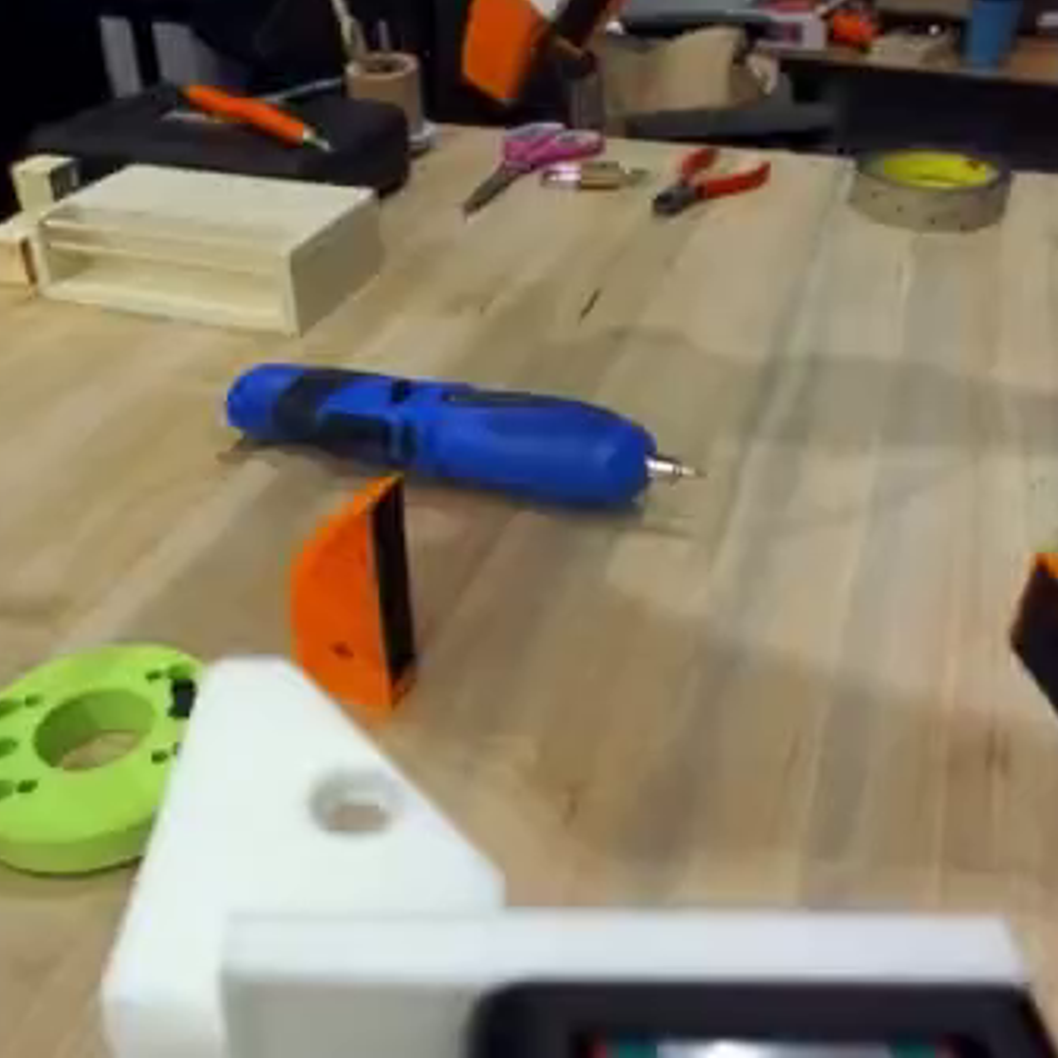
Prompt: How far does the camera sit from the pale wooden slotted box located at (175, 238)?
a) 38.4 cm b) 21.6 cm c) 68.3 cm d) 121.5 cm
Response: c

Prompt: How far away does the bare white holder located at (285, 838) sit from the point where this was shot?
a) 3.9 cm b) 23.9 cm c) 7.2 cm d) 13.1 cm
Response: d

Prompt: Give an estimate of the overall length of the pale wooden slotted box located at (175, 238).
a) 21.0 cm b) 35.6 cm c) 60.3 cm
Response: a

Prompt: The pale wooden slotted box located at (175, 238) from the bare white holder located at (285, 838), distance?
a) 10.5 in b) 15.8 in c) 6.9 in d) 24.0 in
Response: d

